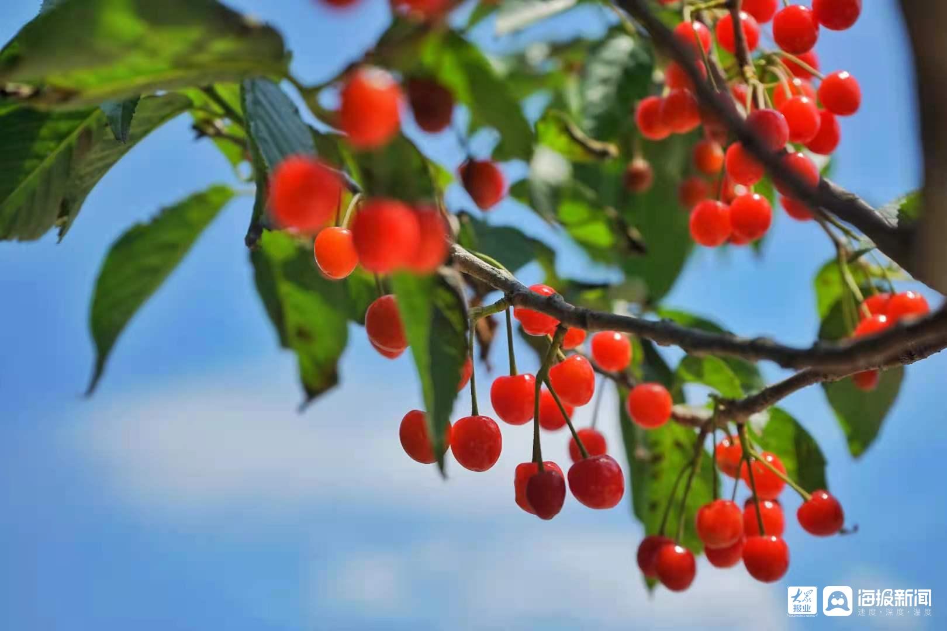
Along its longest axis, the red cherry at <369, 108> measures 1.6 centimetres.
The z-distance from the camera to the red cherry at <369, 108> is 28.6 centimetres.
